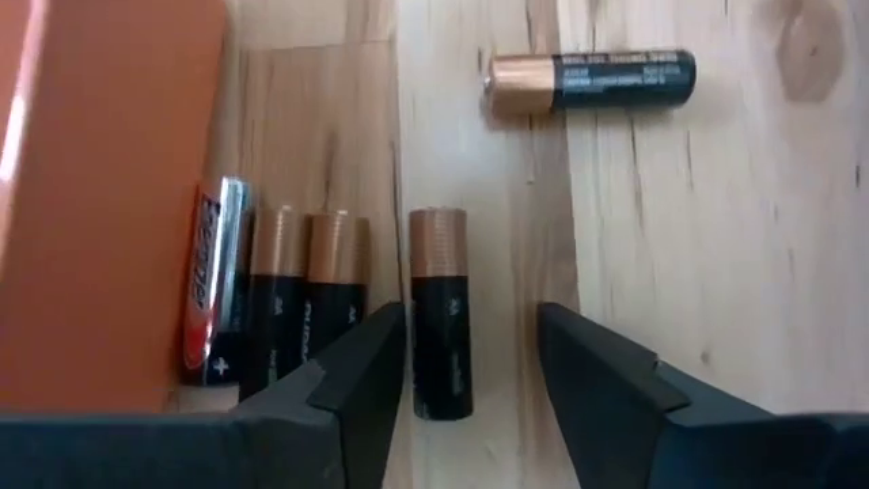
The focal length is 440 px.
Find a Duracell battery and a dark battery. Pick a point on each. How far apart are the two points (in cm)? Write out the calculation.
Duracell battery: pixel (439, 224), depth ≈ 10.2 cm
Dark battery: pixel (336, 290), depth ≈ 10.0 cm
Offset in the image plane ≈ 2.8 cm
Depth offset = 10.2 - 10.0 = 0.2 cm
Straight-line distance = sqrt(offset in the image plane^2 + depth offset^2) = sqrt(2.8^2 + 0.2^2) = 2.8 cm
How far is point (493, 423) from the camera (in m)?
0.11
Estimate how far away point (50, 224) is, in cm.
6.6
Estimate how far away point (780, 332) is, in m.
0.11
